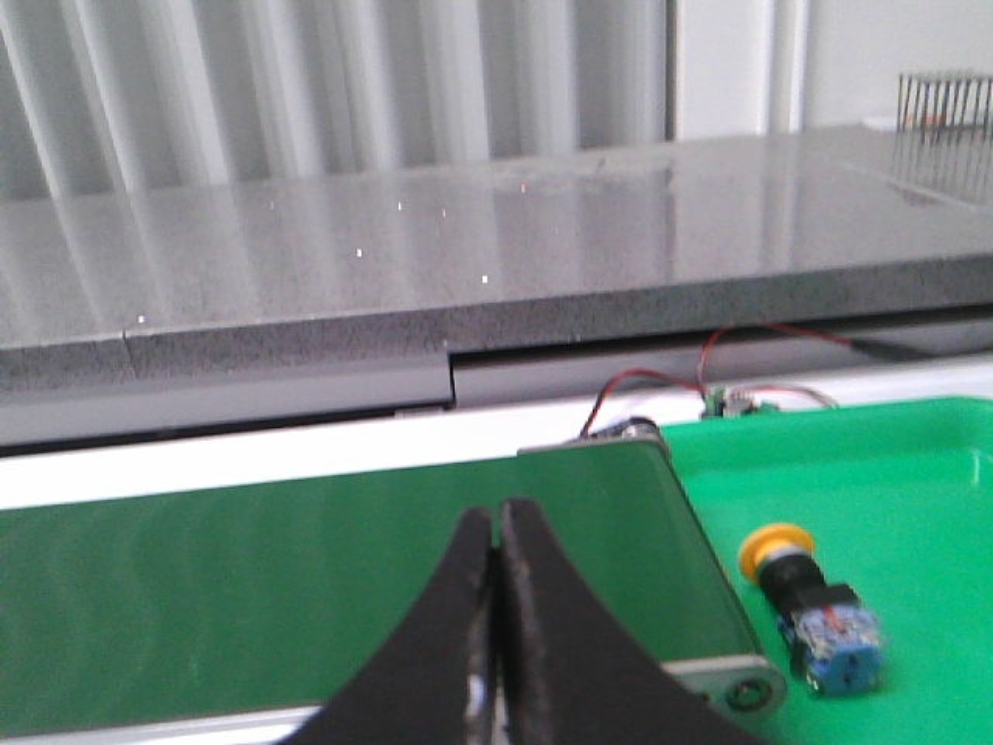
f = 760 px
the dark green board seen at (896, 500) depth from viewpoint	0.432 metres
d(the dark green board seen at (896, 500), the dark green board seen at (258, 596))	0.343 metres
